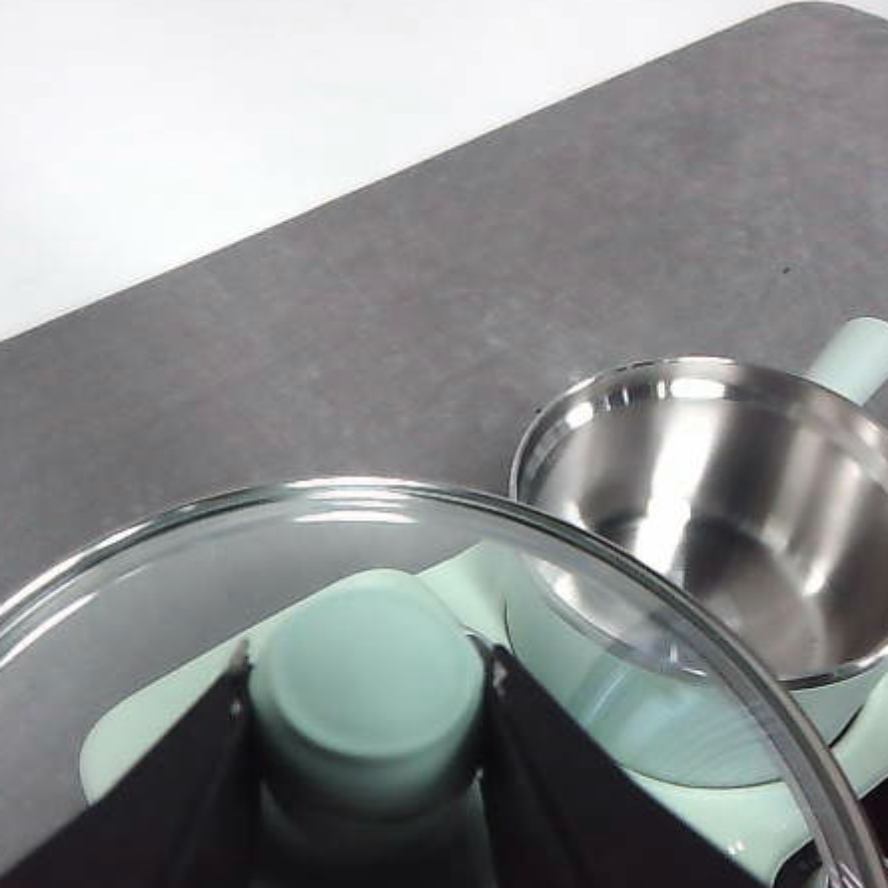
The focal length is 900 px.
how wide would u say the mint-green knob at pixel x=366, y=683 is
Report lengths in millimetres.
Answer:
About 26 millimetres
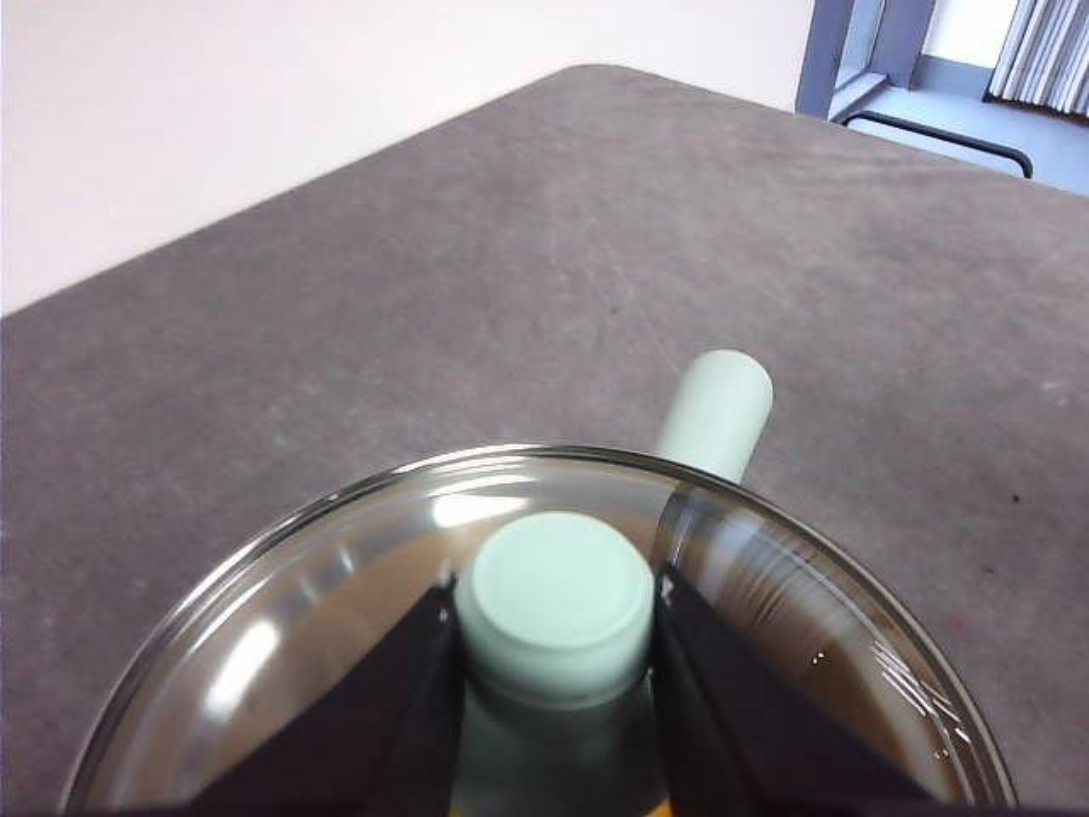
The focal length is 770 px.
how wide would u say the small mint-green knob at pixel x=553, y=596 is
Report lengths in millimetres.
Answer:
About 27 millimetres
